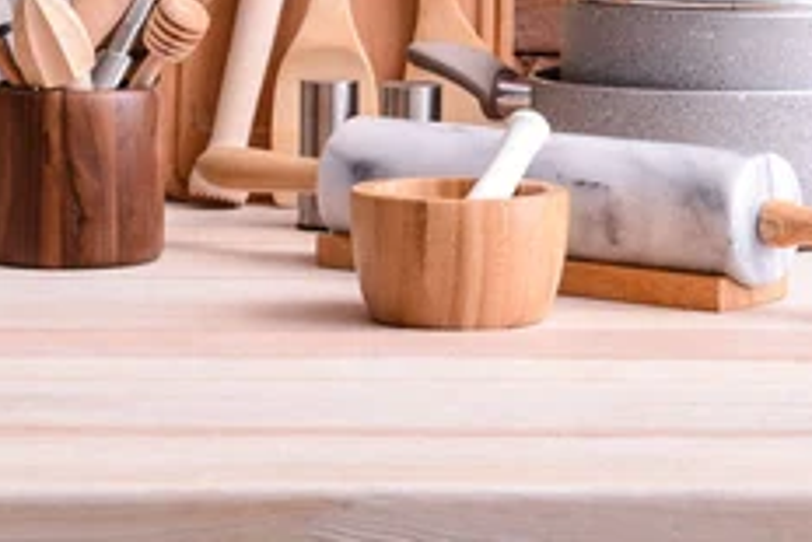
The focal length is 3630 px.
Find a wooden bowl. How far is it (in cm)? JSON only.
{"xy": [460, 253], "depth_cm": 196.1}
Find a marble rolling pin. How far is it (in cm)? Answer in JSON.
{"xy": [617, 197], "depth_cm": 205.6}
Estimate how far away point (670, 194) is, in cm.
204.1
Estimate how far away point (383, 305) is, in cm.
198.5
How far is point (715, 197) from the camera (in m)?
2.028
